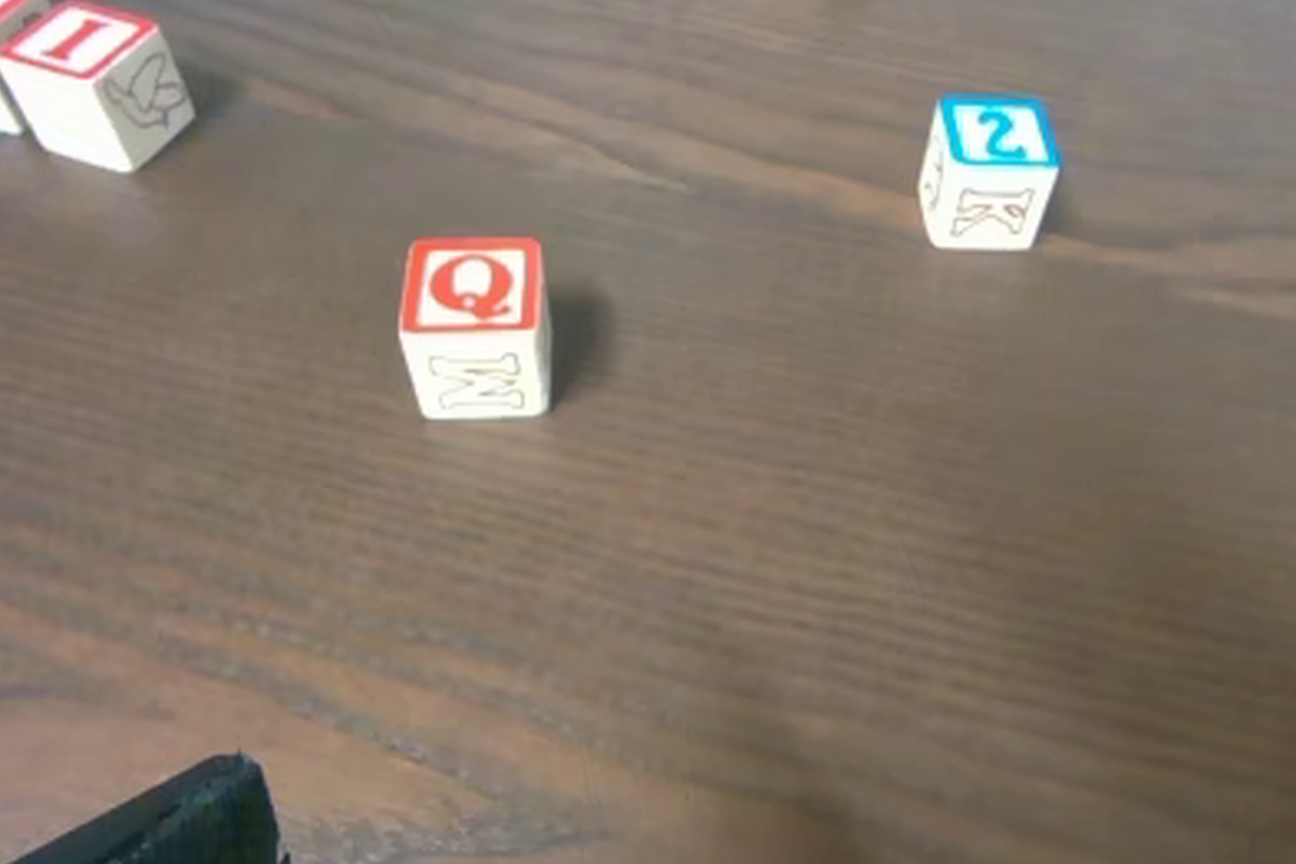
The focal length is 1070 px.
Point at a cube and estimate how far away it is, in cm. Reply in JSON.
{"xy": [90, 74], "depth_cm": 27.6}
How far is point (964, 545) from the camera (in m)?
0.247
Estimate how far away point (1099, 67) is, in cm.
36.7
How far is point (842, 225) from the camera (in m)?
0.308
